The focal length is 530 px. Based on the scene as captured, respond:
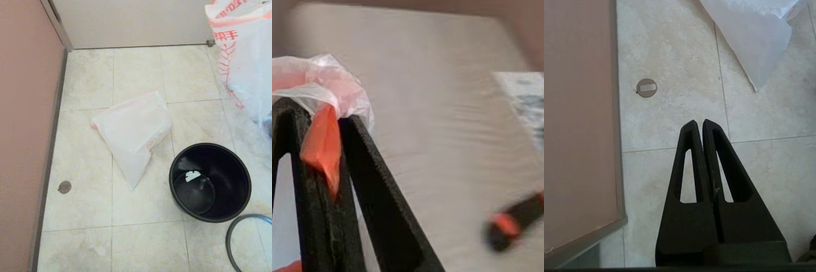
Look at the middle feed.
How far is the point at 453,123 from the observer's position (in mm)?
762

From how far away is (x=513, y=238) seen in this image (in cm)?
65.1

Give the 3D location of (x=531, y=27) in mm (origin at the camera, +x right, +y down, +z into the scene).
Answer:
(198, -182, 951)

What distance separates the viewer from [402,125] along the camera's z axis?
712 millimetres

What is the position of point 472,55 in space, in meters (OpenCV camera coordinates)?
(0.097, -0.130, 0.897)

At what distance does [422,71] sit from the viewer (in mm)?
812

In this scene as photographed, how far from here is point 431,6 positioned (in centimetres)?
107.7

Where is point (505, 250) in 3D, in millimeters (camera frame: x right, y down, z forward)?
(107, 133, 650)

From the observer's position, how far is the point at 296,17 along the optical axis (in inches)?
32.63

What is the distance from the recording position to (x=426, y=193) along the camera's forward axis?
2.145 feet

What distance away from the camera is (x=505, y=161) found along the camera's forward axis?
75.9 cm

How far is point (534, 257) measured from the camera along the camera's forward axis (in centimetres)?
66.8
